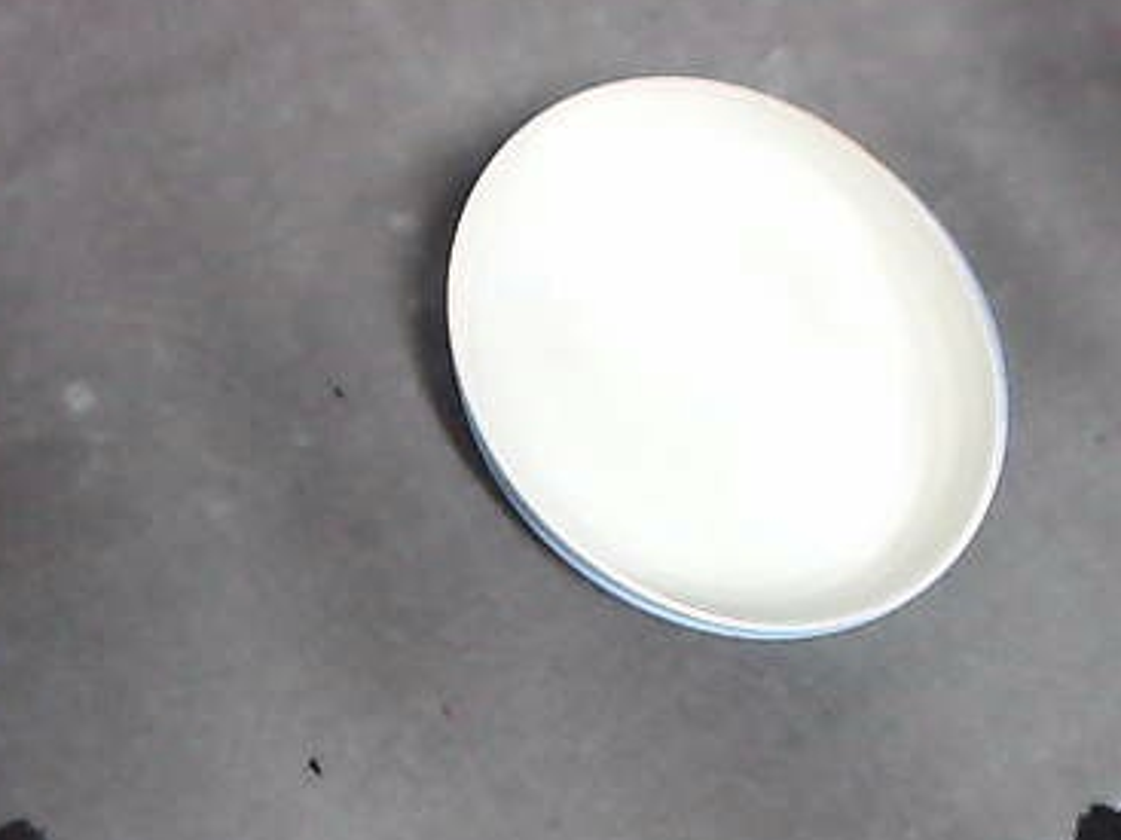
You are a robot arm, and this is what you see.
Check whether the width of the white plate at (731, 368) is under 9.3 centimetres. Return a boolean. False
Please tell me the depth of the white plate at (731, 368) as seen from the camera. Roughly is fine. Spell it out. Forty-eight centimetres.
